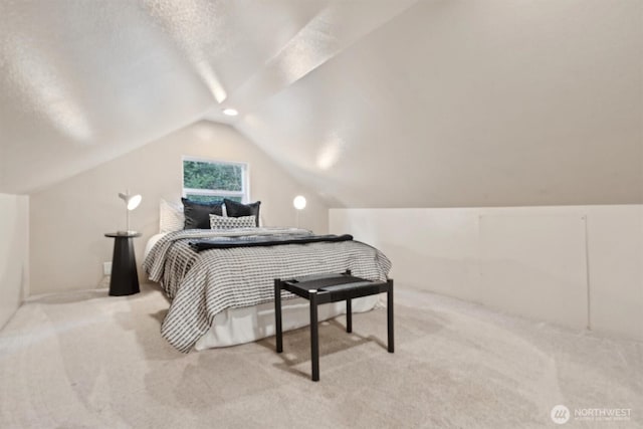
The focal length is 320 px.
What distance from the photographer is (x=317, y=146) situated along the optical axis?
3.48 m

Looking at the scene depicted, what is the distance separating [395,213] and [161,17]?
3.17m

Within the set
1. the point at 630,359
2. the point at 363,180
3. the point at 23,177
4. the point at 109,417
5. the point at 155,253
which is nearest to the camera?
the point at 109,417

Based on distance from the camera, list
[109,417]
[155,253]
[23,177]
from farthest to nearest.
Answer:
[155,253] → [23,177] → [109,417]

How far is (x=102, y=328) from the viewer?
87.9 inches

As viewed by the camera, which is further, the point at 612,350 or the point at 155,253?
the point at 155,253

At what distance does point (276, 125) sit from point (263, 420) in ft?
9.74

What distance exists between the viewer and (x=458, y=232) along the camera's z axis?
3.10 meters

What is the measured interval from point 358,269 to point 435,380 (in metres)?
1.00

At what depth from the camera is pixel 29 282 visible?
302 centimetres

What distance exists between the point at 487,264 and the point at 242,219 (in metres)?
2.60

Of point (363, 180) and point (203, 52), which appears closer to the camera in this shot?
point (203, 52)

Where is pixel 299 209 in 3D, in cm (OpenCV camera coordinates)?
(-32, -7, 471)

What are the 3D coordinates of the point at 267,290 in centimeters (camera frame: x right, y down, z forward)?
(-34, 48, 200)

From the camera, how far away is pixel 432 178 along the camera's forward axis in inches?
114

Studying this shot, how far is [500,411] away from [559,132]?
158cm

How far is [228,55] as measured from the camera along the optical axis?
1.63m

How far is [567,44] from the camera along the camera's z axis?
59.9 inches

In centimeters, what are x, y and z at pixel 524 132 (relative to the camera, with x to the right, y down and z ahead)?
(129, -52, 200)

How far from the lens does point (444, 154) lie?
8.39 feet

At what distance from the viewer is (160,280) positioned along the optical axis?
279cm

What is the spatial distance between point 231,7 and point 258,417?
1.56m
